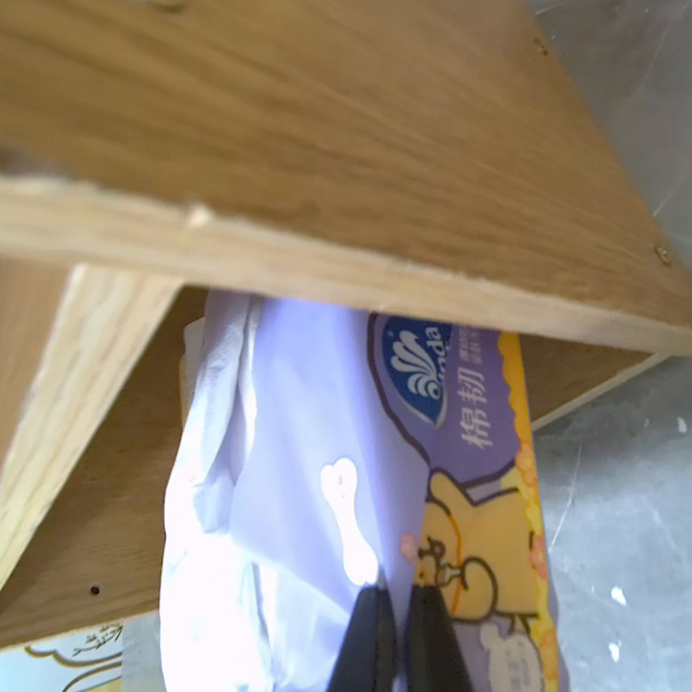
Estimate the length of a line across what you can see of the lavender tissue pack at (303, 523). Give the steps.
Physical size ≈ 8.8 cm
Endpoints: (167, 533), (539, 508)
Size in the image = √((539 - 167)² + (533 - 508)²) = 373 px
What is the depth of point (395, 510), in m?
0.094
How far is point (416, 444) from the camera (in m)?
0.104
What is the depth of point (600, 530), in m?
0.186
